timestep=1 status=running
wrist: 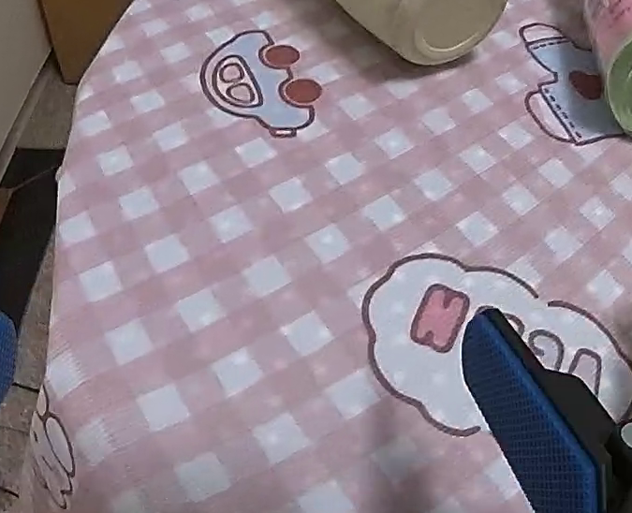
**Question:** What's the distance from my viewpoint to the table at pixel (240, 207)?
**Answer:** About 20.1 cm from the camera.

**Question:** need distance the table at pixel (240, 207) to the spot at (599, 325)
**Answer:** Around 13.4 cm, point to point.

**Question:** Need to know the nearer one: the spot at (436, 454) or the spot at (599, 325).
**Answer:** Pretty sure it's the spot at (436, 454).

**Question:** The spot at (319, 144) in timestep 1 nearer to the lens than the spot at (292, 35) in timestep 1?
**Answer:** yes

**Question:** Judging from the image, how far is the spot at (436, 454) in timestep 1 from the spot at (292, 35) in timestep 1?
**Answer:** roughly 19.4 cm

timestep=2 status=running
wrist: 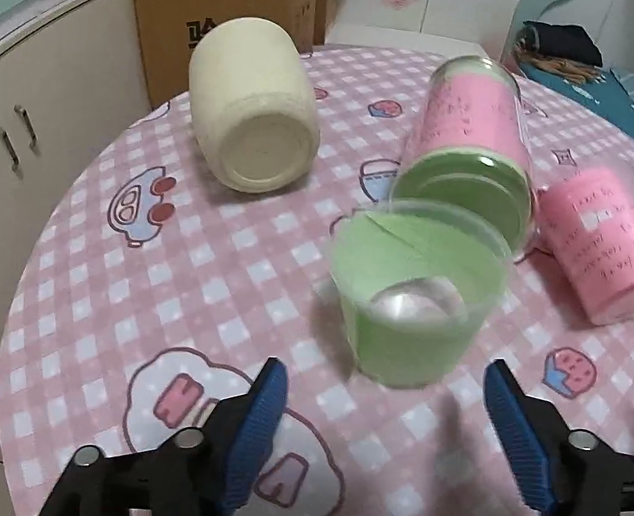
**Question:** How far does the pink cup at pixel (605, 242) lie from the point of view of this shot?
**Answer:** I'd say 13.2 cm.

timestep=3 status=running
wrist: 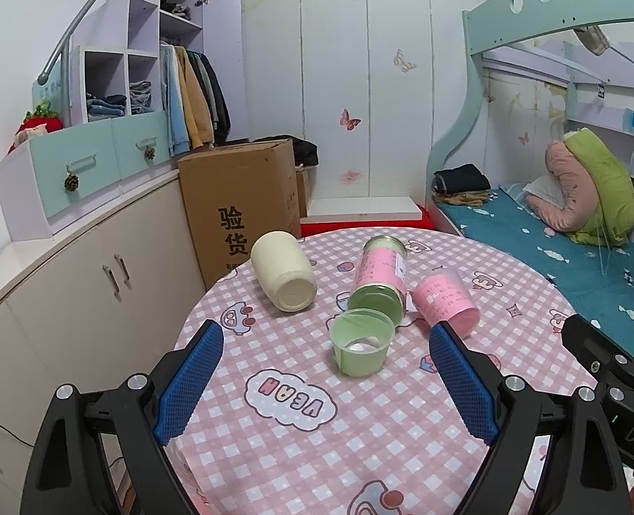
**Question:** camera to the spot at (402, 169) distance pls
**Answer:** About 168.3 cm.

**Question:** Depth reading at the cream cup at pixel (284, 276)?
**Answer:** Roughly 34.6 cm.

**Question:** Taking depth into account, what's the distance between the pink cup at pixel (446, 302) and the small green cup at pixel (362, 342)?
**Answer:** Just about 10.2 cm.

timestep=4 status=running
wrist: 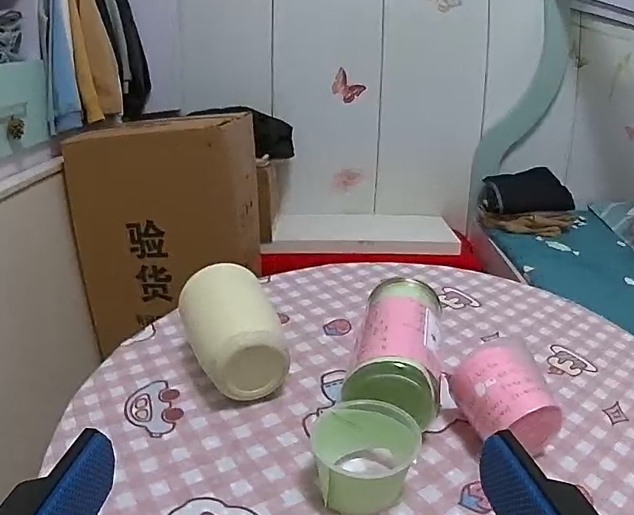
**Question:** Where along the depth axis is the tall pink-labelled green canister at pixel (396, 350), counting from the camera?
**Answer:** It's 30.2 cm away.

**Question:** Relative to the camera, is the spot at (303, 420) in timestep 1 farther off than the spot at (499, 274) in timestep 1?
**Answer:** no

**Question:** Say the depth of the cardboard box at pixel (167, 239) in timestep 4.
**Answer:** It's about 111.6 cm away.

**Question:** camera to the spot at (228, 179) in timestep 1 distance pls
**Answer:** About 20.7 cm from the camera.

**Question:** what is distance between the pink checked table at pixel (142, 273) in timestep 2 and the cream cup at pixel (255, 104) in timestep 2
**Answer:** 10.0 cm

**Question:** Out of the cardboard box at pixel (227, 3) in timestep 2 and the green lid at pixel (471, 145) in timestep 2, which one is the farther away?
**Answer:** That would be the cardboard box.

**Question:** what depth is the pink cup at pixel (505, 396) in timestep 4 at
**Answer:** Close to 27.7 cm.

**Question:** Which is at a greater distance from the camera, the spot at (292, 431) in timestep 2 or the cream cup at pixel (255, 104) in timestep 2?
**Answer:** The cream cup at pixel (255, 104) in timestep 2 is more distant.

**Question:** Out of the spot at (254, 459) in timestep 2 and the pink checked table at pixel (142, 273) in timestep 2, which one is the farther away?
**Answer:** Farther: the pink checked table at pixel (142, 273) in timestep 2

